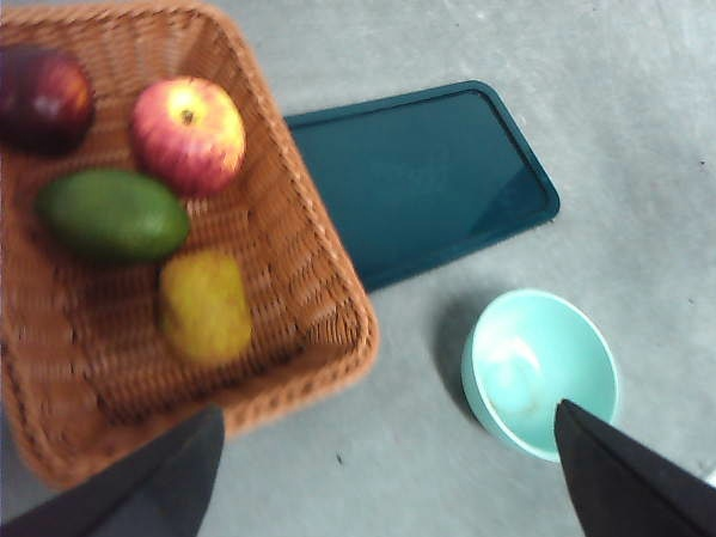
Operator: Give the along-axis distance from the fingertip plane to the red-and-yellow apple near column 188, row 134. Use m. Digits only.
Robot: 0.242
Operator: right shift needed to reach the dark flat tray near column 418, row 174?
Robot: Yes.
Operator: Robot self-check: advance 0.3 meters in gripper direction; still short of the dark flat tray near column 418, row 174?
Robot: Yes.
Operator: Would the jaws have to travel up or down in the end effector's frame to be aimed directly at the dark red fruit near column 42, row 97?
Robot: up
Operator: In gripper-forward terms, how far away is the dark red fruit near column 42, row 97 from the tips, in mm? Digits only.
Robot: 236
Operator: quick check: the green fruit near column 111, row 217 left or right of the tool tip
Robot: left
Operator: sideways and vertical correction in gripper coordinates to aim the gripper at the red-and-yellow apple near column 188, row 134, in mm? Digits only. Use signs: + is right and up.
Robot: (-126, 42)
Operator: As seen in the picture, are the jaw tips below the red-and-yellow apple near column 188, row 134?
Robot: Yes.
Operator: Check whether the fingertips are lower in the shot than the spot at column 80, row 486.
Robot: No.
